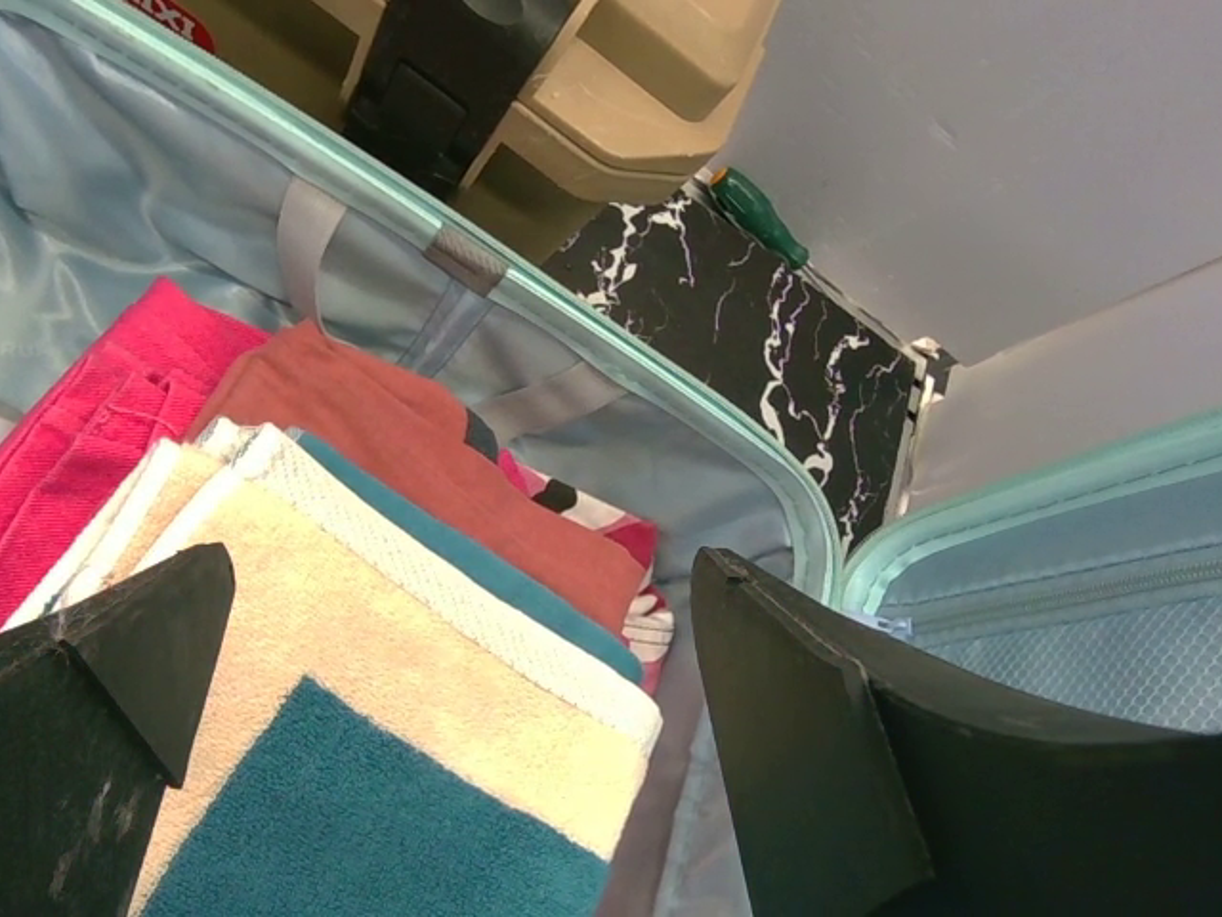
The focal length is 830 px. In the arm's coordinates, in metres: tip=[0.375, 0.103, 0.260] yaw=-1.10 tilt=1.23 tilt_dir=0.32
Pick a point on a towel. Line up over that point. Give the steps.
Towel: pixel (302, 383)
Where the gripper would land: (338, 630)
Error right in the picture ≈ -0.009 m
Error up in the picture ≈ 0.090 m
Picture right, in the arm's axes = (cos(yaw), sin(yaw)) = (cos(-1.10), sin(-1.10)) = (0.454, -0.891)
Picture up, in the arm's axes = (-sin(yaw), cos(yaw)) = (0.891, 0.454)
Move = error right × picture right + error up × picture up = -0.009 × (0.454, -0.891) + 0.090 × (0.891, 0.454) = (0.076, 0.049) m
Target = tip + move = (0.375, 0.103) + (0.076, 0.049) = (0.451, 0.152) m
Length of the move = √(0.076² + 0.049²) = 0.090 m
Lined up before the move (within 0.02 m)? 0.090 ≥ 0.02, so no
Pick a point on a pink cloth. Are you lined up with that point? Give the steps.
Pink cloth: pixel (128, 396)
Where the gripper would land: (338, 630)
Error right in the picture ≈ -0.064 m
Error up in the picture ≈ 0.080 m
Picture right, in the arm's axes = (cos(yaw), sin(yaw)) = (cos(-1.10), sin(-1.10)) = (0.454, -0.891)
Picture up, in the arm's axes = (-sin(yaw), cos(yaw)) = (0.891, 0.454)
Move = error right × picture right + error up × picture up = -0.064 × (0.454, -0.891) + 0.080 × (0.891, 0.454) = (0.042, 0.093) m
Target = tip + move = (0.375, 0.103) + (0.042, 0.093) = (0.417, 0.196) m
Length of the move = √(0.042² + 0.093²) = 0.102 m
Lined up (within 0.02 m)? 0.102 ≥ 0.02, so no
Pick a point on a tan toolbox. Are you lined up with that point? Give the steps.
Tan toolbox: pixel (617, 123)
Where the gripper would land: (338, 630)
Error right in the picture ≈ 0.078 m
Error up in the picture ≈ 0.168 m
Picture right, in the arm's axes = (cos(yaw), sin(yaw)) = (cos(-1.10), sin(-1.10)) = (0.454, -0.891)
Picture up, in the arm's axes = (-sin(yaw), cos(yaw)) = (0.891, 0.454)
Move = error right × picture right + error up × picture up = 0.078 × (0.454, -0.891) + 0.168 × (0.891, 0.454) = (0.185, 0.007) m
Target = tip + move = (0.375, 0.103) + (0.185, 0.007) = (0.560, 0.110) m
Length of the move = √(0.185² + 0.007²) = 0.185 m
Lined up (within 0.02 m)? 0.185 ≥ 0.02, so no
